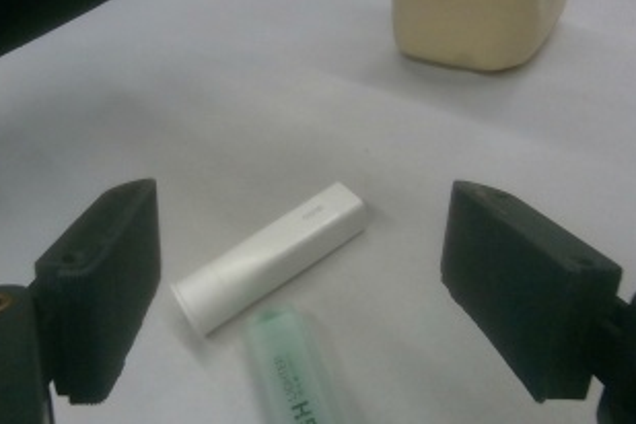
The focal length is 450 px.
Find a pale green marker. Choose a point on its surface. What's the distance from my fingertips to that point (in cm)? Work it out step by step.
Where the fingertips would meet: pixel (296, 203), depth ≈ 11.2 cm
Pale green marker: pixel (287, 361), depth ≈ 15.8 cm
Forward = object depth - fingertip depth = 15.8 - 11.2 = 4.6 cm
Right of the fingertips ≈ 0.0 cm
Down from the fingertips ≈ 5.9 cm
Straight-line distance = √(forward² + right² + down²) = √(4.6² + 0.0² + 5.9²) = 7.5 cm
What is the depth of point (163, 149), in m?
0.291
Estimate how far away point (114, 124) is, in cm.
32.7
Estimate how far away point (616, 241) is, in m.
0.175
